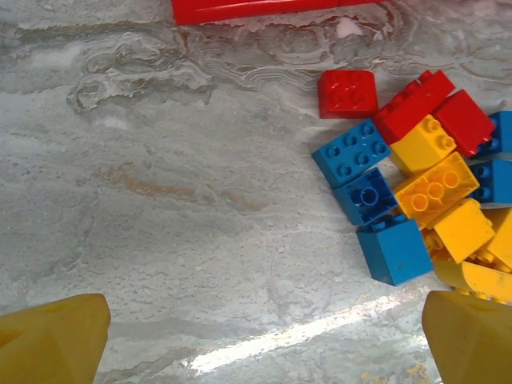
Reading the picture downward from its upper edge, which comes last, the blue lego at x=392, y=243 or the red lego at x=347, y=92?
the blue lego

Suppose the gripper picks items starting from the bottom of the frame and working up. Which of the blue lego at x=392, y=243 or the blue brick at x=360, y=148 does it pick second?
the blue brick

Which half of the frame is the better place to drop a tool that must not touch the blue brick at x=360, y=148, right or left?
left

